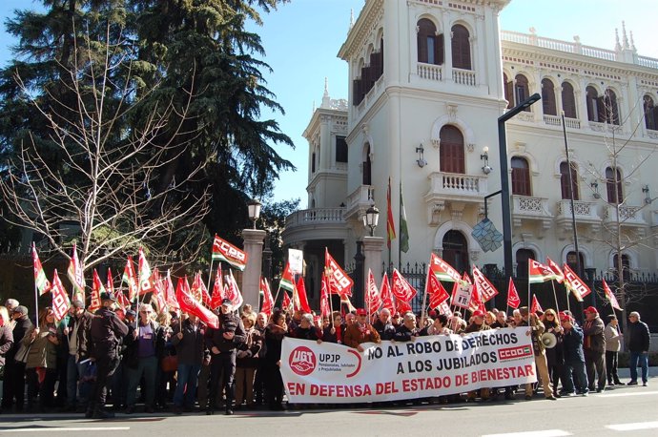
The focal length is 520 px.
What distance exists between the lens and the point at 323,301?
12133 millimetres

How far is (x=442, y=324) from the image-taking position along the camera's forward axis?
10.1 m

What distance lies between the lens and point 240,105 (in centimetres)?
2012

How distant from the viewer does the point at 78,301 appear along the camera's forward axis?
30.4 feet

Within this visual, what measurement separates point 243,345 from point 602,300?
1619 centimetres

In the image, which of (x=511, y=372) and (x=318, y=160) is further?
(x=318, y=160)

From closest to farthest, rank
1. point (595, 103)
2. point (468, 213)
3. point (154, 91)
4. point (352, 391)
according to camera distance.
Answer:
point (352, 391) → point (154, 91) → point (468, 213) → point (595, 103)

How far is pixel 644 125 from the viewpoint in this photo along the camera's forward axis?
29.2 meters

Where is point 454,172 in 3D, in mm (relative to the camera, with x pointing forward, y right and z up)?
(23672, 5674, 2093)

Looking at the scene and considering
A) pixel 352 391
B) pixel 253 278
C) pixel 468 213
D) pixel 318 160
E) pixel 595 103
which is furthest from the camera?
pixel 318 160

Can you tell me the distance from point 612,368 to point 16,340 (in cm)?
1242

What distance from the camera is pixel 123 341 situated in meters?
8.65

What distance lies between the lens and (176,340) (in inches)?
351

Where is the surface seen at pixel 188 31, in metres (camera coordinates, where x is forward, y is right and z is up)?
(19.98, -5.37, 7.12)

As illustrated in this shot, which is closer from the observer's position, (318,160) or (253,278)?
(253,278)

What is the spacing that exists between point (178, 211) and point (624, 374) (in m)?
15.8

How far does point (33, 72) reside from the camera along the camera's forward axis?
19828mm

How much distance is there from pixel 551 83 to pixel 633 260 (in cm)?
1009

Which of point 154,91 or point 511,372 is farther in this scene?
point 154,91

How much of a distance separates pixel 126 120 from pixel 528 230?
18.3 metres

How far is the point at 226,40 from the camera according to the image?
2106cm

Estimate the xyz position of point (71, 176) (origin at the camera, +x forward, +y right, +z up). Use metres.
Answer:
(19.28, -9.47, 1.53)

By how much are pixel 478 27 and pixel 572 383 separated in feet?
63.4
